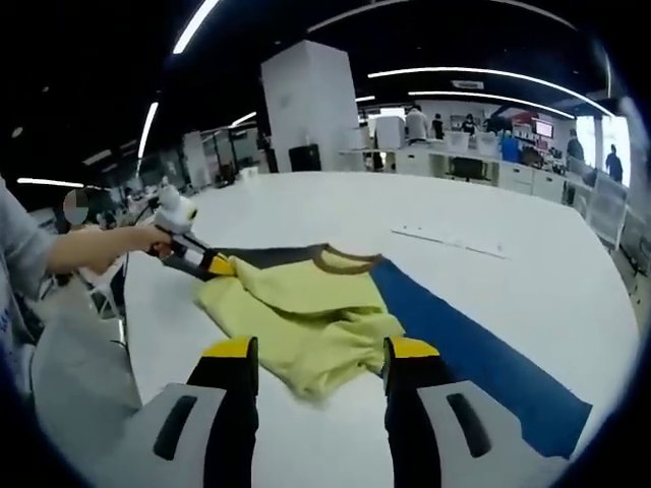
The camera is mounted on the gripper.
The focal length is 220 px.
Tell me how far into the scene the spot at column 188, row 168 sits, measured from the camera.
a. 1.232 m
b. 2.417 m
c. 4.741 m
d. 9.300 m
c. 4.741 m
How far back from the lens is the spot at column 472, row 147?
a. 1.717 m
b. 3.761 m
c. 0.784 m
a. 1.717 m
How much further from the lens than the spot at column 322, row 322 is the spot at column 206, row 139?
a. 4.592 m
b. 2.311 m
a. 4.592 m
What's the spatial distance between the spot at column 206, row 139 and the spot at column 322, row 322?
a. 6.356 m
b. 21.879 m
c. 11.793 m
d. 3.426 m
a. 6.356 m
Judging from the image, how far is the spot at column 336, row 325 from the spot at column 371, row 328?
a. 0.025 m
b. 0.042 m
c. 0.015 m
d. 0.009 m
b. 0.042 m
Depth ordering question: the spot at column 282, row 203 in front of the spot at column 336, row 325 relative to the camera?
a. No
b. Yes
a. No
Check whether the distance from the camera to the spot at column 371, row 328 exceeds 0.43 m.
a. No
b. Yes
a. No
